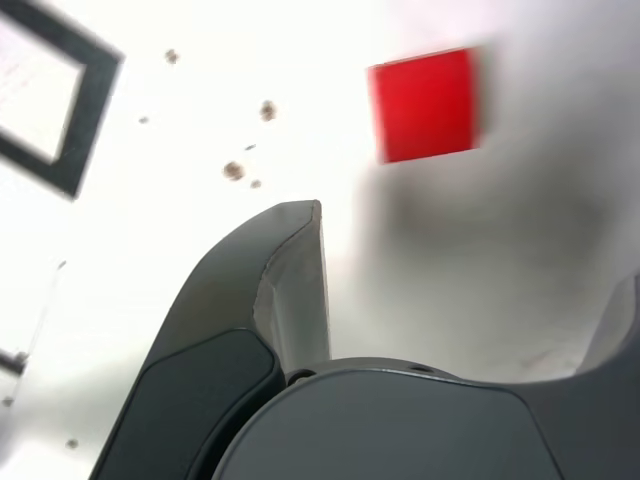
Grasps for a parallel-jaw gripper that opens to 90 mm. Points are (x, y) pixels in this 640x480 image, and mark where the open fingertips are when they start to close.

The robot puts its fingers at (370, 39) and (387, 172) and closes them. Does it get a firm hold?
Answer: Yes

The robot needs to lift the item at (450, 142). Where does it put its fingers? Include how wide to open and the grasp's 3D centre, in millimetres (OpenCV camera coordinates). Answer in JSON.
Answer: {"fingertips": [[353, 115], [488, 90]], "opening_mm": 64, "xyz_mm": [49, -66, 187]}

